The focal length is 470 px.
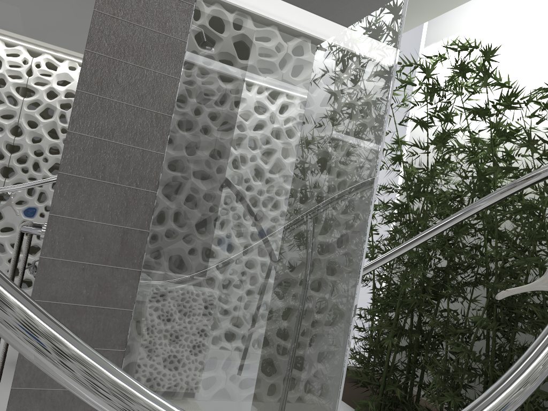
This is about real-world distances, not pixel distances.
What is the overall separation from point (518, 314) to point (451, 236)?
2.98 feet

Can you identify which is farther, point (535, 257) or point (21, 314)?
point (535, 257)

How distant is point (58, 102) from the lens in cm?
573

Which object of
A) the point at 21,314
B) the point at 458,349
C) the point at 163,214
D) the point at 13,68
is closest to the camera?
the point at 21,314

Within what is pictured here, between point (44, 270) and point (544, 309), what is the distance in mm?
3555

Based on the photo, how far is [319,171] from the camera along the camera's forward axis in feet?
6.14

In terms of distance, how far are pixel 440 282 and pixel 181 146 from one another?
3.68 metres

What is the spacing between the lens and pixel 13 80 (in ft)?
18.2

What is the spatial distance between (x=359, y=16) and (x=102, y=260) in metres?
1.37

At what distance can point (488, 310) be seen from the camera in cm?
423

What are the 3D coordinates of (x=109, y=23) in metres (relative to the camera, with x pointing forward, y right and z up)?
(1.54, -0.53, 0.59)

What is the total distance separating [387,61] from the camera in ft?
6.57

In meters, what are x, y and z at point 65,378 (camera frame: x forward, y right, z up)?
(0.62, -0.27, -0.23)

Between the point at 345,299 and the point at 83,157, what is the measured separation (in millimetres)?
1121

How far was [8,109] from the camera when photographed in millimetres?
5508

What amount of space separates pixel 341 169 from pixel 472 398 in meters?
3.93

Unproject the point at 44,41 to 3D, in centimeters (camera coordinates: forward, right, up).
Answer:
(530, -256, 183)

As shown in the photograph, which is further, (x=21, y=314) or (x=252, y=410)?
(x=252, y=410)

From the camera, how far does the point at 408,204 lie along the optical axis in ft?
16.7

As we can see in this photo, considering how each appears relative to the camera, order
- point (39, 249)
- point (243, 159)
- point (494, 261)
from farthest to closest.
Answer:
point (39, 249) > point (494, 261) > point (243, 159)

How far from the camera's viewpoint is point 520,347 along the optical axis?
165 inches

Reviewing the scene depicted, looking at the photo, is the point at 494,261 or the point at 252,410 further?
the point at 494,261

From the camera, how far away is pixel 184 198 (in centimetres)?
165
